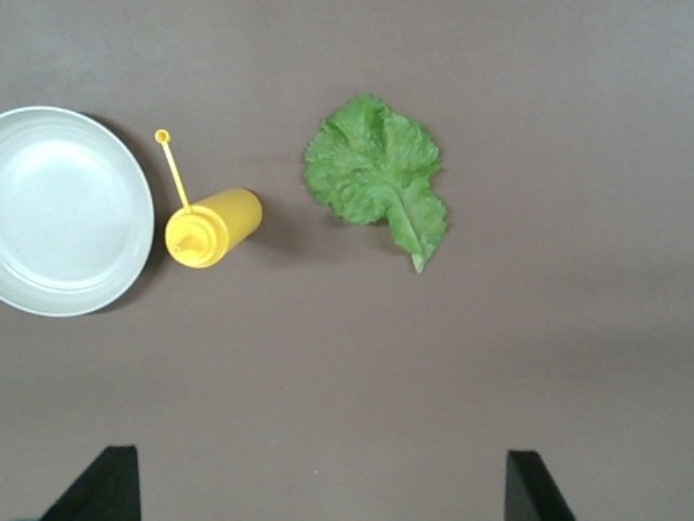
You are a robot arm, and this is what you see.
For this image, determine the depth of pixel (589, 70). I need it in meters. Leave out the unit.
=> 0.56
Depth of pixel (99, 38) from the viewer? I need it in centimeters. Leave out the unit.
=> 58
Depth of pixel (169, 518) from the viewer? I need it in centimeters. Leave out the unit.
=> 68
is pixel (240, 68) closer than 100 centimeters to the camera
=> yes
